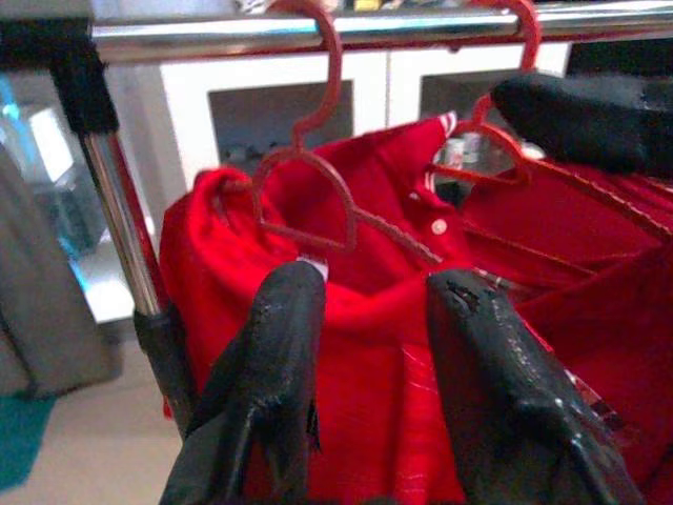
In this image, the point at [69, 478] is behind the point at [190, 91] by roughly 227 mm.
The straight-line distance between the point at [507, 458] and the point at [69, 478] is 1071 mm.
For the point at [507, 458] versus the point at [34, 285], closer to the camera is the point at [507, 458].
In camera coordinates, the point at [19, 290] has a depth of 878 mm.
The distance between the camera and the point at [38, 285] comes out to 885 mm.
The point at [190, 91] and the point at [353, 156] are 451 mm apart.
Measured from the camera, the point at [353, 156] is 288 mm away.
